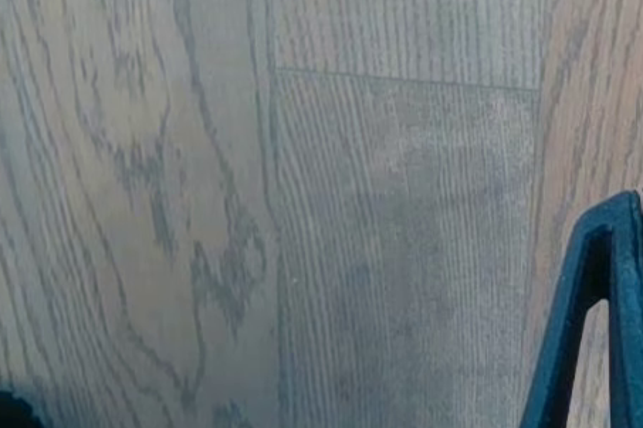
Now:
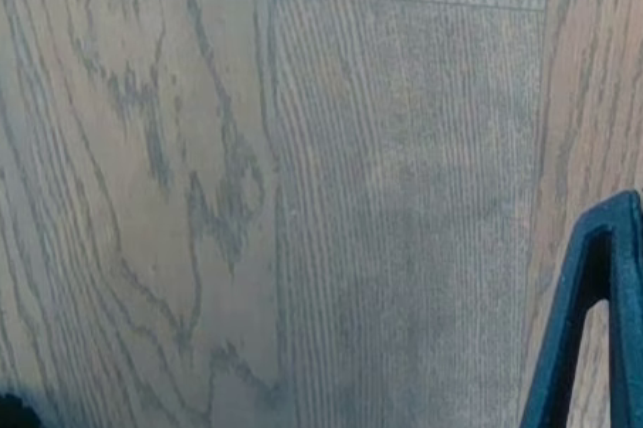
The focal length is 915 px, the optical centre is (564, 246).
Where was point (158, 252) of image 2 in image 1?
[162, 317]
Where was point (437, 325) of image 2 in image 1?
[435, 387]
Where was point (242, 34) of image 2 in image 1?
[244, 112]
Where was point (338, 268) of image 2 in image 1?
[338, 333]
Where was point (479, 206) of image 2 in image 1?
[475, 275]
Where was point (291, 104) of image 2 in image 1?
[292, 178]
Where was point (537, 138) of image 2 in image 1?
[531, 211]
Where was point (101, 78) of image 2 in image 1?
[107, 153]
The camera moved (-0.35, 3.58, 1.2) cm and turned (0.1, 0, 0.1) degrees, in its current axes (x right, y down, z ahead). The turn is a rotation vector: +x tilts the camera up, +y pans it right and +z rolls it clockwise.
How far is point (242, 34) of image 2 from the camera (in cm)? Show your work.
Match in image 1: (244, 112)
Lens distortion: small
Without the rotation = (244, 112) rotated by (-0.1, 0, -0.1) degrees = (244, 114)
Shift in y = 114 - 34 = 80 px
Pixels from centre = 114 - 246 = -132 px
Depth = (focal length * move down - pixels from centre * move ahead) / shift = (915 * 3.58 - (-132) * 1.2) / 80 = (3275.7 - (-158.4)) / 80 = 3434.1 / 80 = 42.9 cm
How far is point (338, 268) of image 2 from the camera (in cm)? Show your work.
Match in image 1: (338, 333)
Lens distortion: small
Without the rotation = (338, 333) rotated by (-0.1, 0, -0.1) degrees = (338, 335)
Shift in y = 335 - 268 = 67 px
Pixels from centre = 335 - 246 = 89 px
Depth = (focal length * move down - pixels from centre * move ahead) / shift = (915 * 3.58 - 89 * 1.2) / 67 = (3275.7 - 106.8) / 67 = 3168.9 / 67 = 47.3 cm
